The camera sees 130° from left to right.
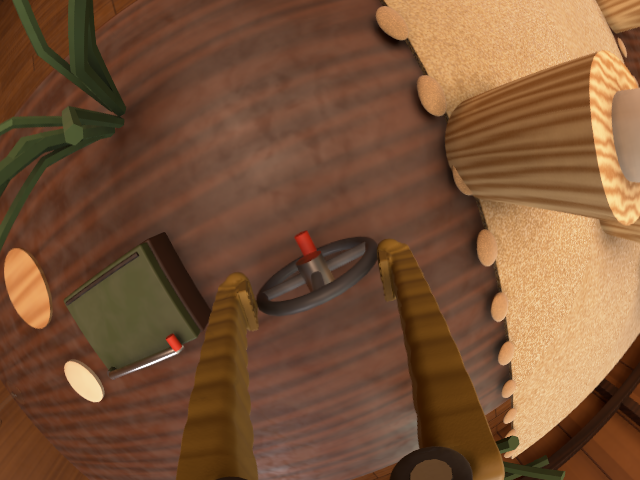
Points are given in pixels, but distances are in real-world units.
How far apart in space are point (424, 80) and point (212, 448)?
0.39 metres

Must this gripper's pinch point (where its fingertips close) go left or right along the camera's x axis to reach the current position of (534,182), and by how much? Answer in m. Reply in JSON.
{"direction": "right", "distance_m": 0.198}

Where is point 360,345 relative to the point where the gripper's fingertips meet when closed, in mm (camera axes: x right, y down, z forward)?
(63, 121, 159)

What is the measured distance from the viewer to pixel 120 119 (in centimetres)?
25.8

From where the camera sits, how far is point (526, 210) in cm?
36.0

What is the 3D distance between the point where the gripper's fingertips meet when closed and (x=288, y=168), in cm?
16.0

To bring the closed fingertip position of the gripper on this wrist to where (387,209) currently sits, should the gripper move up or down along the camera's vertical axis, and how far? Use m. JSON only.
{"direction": "up", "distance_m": 0.072}

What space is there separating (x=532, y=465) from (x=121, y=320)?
0.58 m

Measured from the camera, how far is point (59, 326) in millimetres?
342

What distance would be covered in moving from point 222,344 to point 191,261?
0.25 metres

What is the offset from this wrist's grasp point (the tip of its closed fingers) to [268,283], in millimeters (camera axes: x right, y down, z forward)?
(-47, 9, 39)

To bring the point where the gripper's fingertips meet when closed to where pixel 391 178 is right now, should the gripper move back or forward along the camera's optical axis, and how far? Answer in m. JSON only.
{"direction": "forward", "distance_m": 0.114}

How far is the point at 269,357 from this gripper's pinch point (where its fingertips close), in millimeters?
215

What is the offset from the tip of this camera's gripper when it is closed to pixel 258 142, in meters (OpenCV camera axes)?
(-0.071, -0.151, 0.091)

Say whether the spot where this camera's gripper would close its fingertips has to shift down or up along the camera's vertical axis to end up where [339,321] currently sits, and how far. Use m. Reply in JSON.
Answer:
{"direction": "down", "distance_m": 0.080}

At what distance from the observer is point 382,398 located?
0.42 meters

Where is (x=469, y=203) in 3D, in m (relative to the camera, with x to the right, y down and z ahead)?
(0.213, -0.052, 0.362)

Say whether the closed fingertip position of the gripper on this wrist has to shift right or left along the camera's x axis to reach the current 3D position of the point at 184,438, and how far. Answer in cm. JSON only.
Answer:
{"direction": "left", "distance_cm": 3.9}

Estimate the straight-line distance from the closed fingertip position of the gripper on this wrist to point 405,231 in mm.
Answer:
180

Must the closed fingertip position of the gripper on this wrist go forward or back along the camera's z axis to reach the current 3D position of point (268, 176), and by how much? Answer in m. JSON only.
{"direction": "forward", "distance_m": 0.100}
